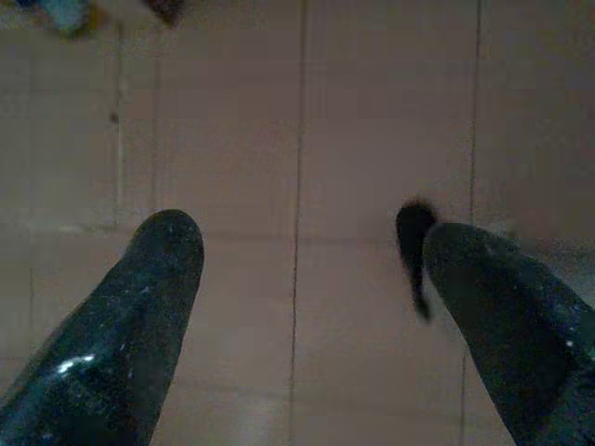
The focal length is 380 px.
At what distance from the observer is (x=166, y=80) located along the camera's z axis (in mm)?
702

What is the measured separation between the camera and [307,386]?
0.689 metres

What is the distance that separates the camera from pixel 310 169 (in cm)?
66.6

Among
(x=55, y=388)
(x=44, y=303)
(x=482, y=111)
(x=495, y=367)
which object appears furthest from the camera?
(x=44, y=303)

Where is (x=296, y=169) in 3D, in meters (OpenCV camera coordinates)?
(-0.008, -0.093, 0.669)

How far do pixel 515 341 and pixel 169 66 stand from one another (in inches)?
29.87

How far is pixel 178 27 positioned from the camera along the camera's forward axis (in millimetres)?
685

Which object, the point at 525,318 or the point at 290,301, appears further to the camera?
the point at 290,301

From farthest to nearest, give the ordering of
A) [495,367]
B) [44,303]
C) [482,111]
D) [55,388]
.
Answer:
1. [44,303]
2. [482,111]
3. [495,367]
4. [55,388]

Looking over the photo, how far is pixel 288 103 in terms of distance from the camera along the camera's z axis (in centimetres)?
66.4

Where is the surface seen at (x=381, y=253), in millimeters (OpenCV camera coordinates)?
(140, 53, 654)

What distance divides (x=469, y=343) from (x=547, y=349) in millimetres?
26

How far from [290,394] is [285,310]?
0.156 meters

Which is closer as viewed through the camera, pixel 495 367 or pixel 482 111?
pixel 495 367

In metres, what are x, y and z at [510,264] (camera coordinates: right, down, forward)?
(0.041, 0.008, 0.073)

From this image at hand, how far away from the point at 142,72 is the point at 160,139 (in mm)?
135

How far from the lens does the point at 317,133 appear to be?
0.660 meters

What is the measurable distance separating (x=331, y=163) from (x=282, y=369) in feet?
1.262

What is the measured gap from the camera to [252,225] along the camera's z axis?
0.684 meters

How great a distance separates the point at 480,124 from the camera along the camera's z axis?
60.6 cm

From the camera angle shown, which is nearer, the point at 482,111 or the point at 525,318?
the point at 525,318

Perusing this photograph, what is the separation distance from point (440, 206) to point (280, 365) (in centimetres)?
39.9

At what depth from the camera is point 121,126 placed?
0.721m
